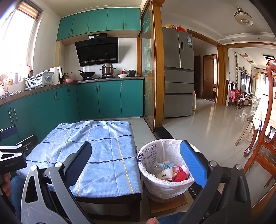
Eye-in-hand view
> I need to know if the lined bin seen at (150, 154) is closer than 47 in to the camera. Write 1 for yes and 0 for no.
1
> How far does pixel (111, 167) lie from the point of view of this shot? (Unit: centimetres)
Roughly 33.1 cm
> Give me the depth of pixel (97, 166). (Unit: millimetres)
Roughly 329 mm
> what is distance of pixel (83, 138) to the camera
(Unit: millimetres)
Roughly 504 mm
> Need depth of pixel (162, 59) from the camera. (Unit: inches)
Roughly 56.9 in
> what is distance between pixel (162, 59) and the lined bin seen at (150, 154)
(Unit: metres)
Roughly 1.428 m
